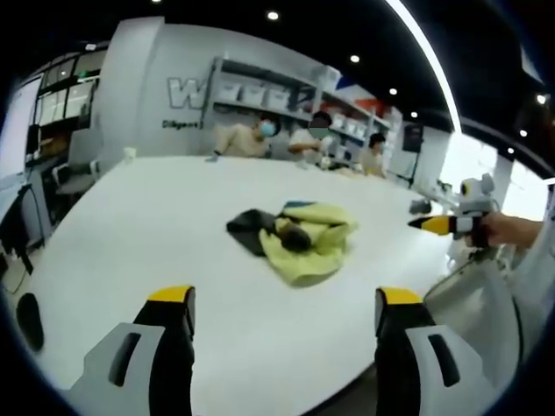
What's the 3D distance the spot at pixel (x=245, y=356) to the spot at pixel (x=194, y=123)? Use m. 2.483 m
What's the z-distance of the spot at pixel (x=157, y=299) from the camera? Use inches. 3.2 in
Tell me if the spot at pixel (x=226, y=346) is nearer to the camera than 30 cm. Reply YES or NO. YES
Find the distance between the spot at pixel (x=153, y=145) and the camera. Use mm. 1941 mm
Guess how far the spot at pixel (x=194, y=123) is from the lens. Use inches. 80.6 in
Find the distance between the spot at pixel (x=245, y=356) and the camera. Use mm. 159 mm
